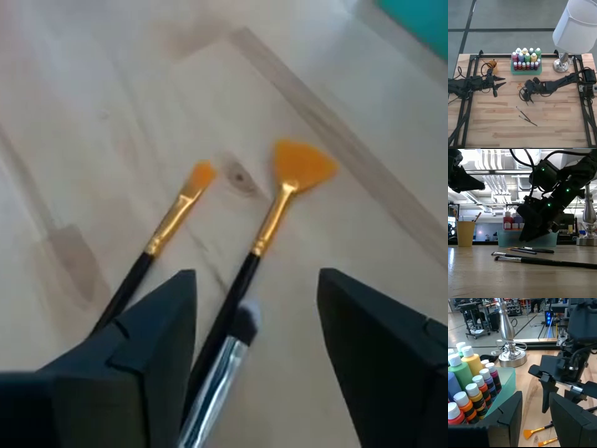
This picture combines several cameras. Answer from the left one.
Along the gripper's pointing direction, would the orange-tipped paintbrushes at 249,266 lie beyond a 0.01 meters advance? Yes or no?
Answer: Yes.
